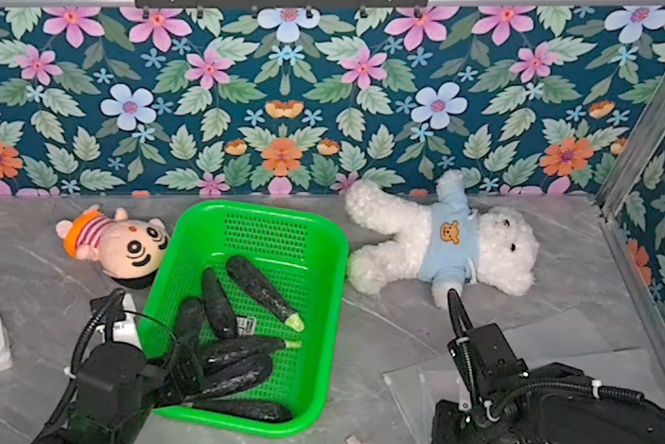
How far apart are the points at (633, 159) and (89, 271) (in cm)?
92.5
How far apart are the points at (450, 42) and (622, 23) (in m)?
0.245
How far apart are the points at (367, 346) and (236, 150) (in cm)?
40.3
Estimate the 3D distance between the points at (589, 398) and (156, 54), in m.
0.750
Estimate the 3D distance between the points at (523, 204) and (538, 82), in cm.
23.4
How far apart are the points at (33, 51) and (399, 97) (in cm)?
57.0
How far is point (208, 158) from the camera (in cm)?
119.5
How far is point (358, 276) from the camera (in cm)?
103.5
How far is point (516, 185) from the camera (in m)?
1.247
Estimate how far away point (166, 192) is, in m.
1.251
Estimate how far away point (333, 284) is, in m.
0.989
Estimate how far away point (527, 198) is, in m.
1.247
